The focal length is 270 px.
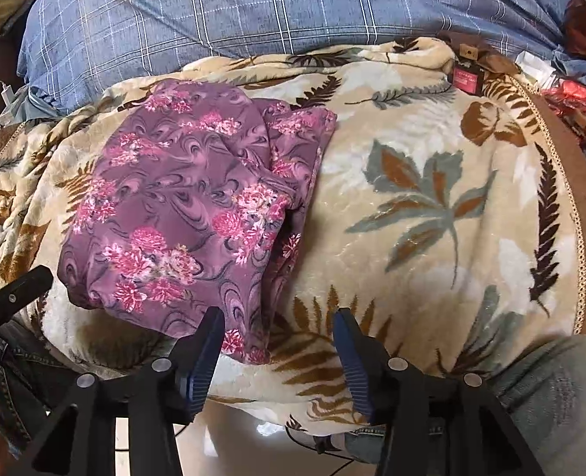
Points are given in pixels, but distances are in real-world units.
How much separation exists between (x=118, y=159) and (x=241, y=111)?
130 mm

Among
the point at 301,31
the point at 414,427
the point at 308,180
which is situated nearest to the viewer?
the point at 414,427

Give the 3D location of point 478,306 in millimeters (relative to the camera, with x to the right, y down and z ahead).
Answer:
(151, 53, 175)

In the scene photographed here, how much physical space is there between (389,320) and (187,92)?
0.32m

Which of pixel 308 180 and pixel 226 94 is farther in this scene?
pixel 226 94

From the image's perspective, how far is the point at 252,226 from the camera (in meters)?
0.18

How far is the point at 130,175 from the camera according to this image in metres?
0.18

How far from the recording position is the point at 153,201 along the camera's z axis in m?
0.17

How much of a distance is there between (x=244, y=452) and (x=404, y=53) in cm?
86.2

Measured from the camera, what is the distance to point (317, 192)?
23.7 cm

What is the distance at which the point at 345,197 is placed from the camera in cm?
23.5

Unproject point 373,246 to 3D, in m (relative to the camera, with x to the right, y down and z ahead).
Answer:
(0.066, 0.007, 0.214)

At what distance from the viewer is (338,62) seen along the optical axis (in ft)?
1.24

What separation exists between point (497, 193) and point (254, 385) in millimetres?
277

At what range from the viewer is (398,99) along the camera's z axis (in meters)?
0.30

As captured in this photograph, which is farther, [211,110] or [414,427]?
[211,110]

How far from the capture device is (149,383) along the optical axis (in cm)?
6.3

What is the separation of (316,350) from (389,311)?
0.208ft

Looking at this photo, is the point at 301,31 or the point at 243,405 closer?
the point at 243,405

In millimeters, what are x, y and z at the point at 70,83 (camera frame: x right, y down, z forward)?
(-524, -378, 399)

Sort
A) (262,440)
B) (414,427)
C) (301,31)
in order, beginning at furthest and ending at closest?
1. (262,440)
2. (301,31)
3. (414,427)

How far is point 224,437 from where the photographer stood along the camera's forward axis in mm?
485

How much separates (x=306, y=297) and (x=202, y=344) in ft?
0.42
